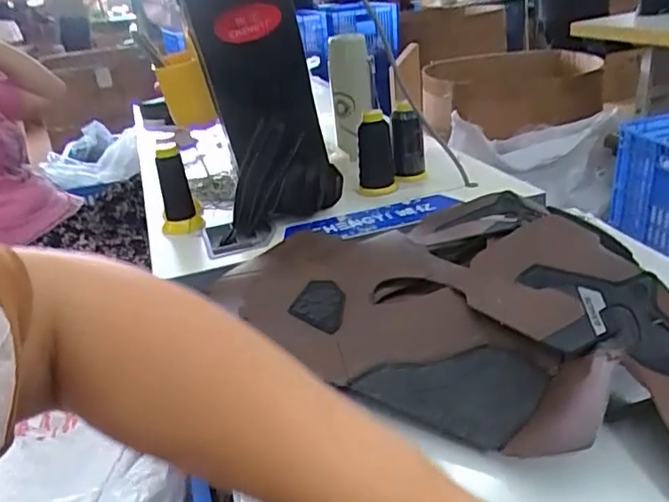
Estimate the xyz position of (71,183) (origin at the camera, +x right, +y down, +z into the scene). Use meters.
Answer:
(-0.659, -0.168, 1.498)

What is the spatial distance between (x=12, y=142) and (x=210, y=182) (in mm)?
435

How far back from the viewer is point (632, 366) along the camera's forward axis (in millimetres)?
424

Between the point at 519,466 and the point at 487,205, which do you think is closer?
the point at 519,466

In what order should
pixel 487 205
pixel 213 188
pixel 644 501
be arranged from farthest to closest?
pixel 213 188 → pixel 487 205 → pixel 644 501

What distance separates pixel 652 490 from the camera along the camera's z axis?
15.50 inches

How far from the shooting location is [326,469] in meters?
0.242

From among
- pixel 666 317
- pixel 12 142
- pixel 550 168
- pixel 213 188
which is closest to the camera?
pixel 666 317

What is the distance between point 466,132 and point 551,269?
4.289 feet

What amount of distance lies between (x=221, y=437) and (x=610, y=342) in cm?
31.6

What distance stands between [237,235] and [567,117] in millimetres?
1802

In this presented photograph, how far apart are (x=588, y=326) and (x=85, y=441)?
60.3cm

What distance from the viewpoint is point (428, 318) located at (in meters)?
0.534

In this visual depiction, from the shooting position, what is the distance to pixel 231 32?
0.749 meters

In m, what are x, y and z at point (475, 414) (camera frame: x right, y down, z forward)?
(0.107, 0.124, 0.455)

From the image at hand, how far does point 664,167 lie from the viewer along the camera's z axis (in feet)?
4.251

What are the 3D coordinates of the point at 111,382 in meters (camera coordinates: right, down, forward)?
(-0.100, 0.059, 0.270)

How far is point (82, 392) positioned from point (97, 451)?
50.9 centimetres

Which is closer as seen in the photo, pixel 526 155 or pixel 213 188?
pixel 213 188

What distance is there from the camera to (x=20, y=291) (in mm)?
259

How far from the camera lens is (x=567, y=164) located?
1.793 m

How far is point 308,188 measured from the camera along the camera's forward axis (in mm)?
789

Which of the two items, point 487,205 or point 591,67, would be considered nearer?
point 487,205
